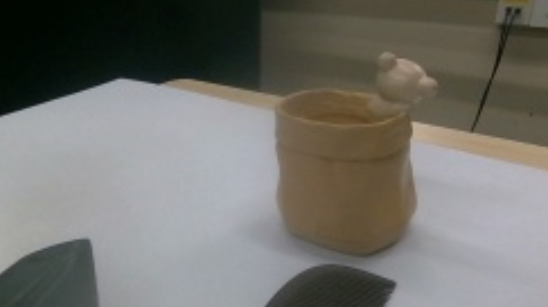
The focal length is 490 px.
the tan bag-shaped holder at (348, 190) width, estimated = 7.4 cm
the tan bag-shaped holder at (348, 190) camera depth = 26.4 cm
